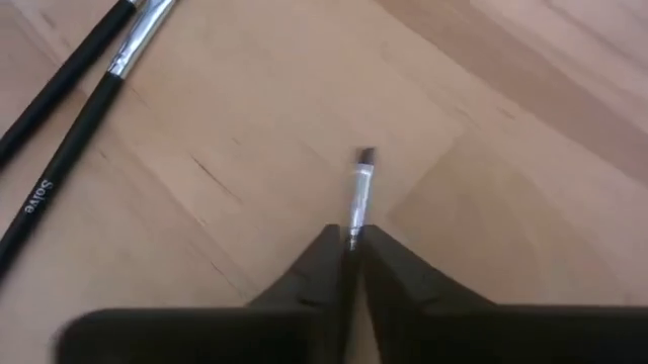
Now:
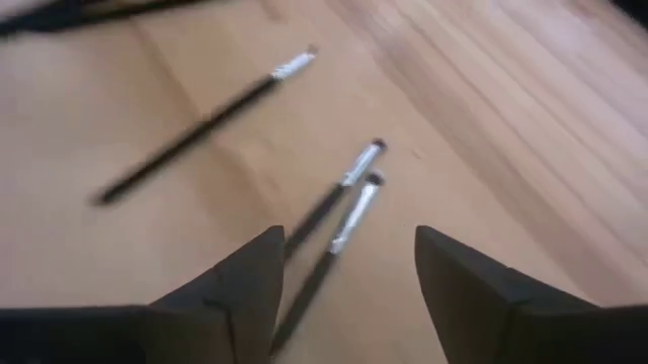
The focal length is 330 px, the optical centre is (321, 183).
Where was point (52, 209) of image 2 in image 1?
out of view
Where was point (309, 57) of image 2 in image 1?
out of view
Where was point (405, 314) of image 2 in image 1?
[193, 100]
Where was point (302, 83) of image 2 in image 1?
out of view
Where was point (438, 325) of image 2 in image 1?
on the gripper
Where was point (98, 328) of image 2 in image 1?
on the gripper
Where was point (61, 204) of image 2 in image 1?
out of view
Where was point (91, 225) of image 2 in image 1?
out of view
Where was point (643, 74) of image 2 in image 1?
out of view
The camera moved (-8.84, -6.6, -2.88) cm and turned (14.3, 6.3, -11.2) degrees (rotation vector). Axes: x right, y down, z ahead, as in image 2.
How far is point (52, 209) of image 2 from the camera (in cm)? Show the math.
In image 1: out of view, so can't triangulate
Estimated depth ≈ 13.0 cm
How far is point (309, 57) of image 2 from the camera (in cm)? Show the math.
In image 1: out of view, so can't triangulate
Estimated depth ≈ 19.5 cm
